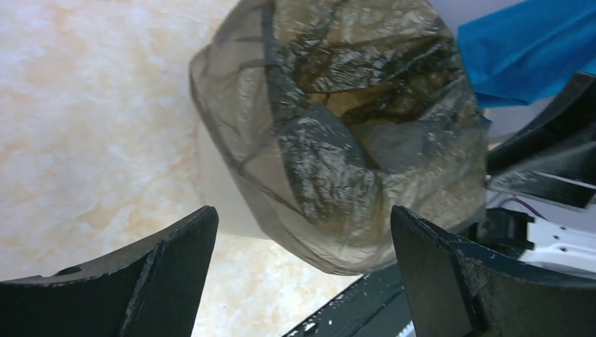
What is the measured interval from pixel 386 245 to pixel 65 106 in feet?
1.252

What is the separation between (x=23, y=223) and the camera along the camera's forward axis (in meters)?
0.309

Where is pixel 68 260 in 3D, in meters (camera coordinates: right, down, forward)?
(-0.250, 0.099, 0.320)

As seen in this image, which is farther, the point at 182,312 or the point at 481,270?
the point at 182,312

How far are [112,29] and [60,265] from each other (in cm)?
29.1

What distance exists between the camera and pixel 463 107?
0.903 feet

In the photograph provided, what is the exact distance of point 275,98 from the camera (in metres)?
0.175

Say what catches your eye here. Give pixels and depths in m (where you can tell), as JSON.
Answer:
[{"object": "trash bin", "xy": [218, 201]}, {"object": "trash bag", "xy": [337, 126], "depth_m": 0.184}]

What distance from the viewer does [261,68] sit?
0.179 meters

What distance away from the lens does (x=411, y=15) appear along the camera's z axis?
10.39 inches

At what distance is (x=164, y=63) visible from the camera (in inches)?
16.26

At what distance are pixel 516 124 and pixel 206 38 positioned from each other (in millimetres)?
726

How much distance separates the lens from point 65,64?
355mm

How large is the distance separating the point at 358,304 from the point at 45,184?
44.8 cm

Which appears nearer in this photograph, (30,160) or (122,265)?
(122,265)

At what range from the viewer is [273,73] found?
178 mm

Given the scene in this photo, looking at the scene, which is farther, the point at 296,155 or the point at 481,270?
the point at 296,155

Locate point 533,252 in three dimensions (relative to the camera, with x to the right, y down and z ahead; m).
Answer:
(0.355, 0.130, 0.463)
